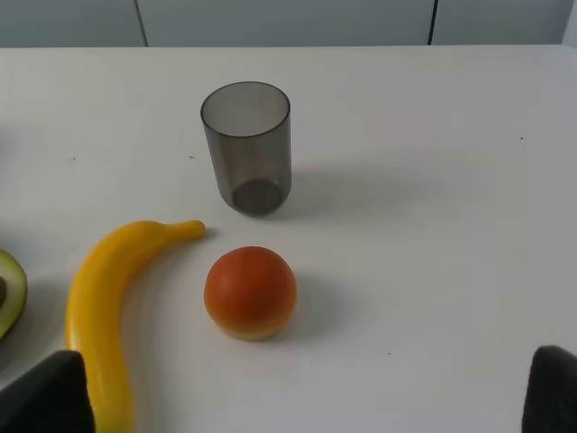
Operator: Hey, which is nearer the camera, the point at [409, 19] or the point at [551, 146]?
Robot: the point at [551, 146]
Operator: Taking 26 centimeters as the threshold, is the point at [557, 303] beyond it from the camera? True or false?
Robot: true
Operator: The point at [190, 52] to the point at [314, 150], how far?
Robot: 21.8 centimeters
